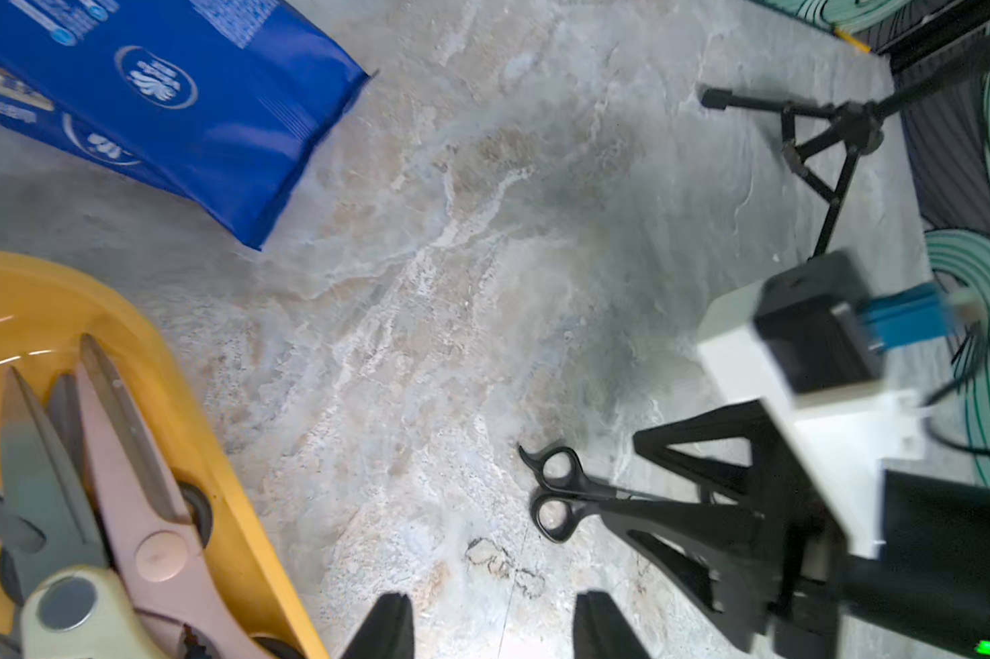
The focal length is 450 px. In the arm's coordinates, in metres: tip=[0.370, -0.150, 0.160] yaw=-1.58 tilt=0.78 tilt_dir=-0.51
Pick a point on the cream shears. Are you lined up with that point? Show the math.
Cream shears: at (88, 619)
Where the gripper would land if lowered vertically: (366, 522)
Offset right in the image ≈ -0.098 m
Offset up in the image ≈ -0.019 m
Image right, in the arm's axes = (cos(yaw), sin(yaw)) = (cos(-1.58), sin(-1.58)) = (-0.009, -1.000)
Image up, in the arm's axes = (-sin(yaw), cos(yaw)) = (1.000, -0.009)
Move = offset right * image right + offset up * image up = -0.098 * (-0.009, -1.000) + (-0.019) * (1.000, -0.009) = (-0.018, 0.098) m
Target = tip + move = (0.370, -0.150) + (-0.018, 0.098) = (0.352, -0.052) m
Distance to move = sqrt((-0.018)^2 + 0.098^2) = 0.100 m
Lined up (within 0.02 m)? 0.100 >= 0.02, so no
